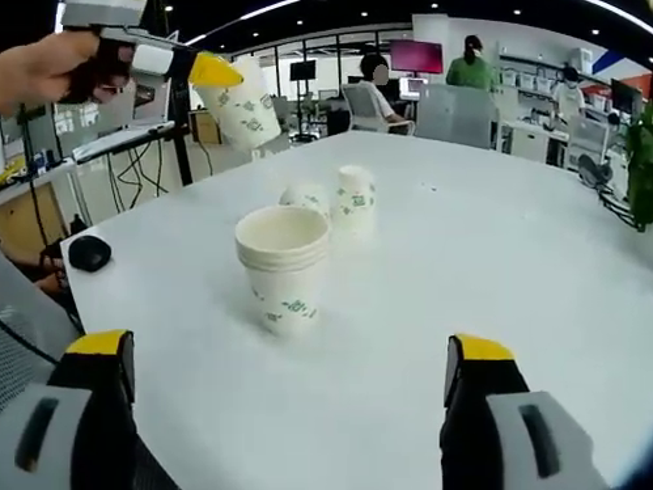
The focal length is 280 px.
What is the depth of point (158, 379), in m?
0.184
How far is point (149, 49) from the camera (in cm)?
16.8
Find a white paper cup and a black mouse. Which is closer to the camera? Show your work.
White paper cup: at (355, 215), depth: about 38.2 cm
Black mouse: at (90, 253), depth: about 34.2 cm
Compare the depths: 34.2 < 38.2
Answer: black mouse
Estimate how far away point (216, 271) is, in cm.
33.0
